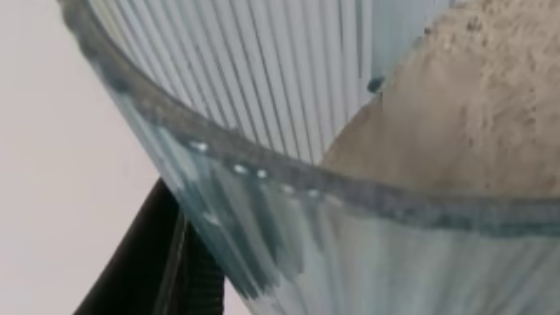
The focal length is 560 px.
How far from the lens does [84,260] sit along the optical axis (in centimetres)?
42.9

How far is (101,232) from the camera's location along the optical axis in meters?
0.421

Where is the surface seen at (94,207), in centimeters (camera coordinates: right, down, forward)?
(-12.7, 3.6, 41.2)

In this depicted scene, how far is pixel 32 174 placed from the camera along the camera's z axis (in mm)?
391

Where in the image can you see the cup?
(420, 296)

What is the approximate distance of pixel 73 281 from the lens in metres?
0.435

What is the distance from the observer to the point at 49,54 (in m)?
0.359

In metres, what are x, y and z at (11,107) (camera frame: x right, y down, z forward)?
(-0.161, -0.030, 0.367)

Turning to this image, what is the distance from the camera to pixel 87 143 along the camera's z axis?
389mm

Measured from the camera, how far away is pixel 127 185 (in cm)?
40.8

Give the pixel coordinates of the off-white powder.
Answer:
[543,77]

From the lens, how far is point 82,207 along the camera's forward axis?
41.0 cm
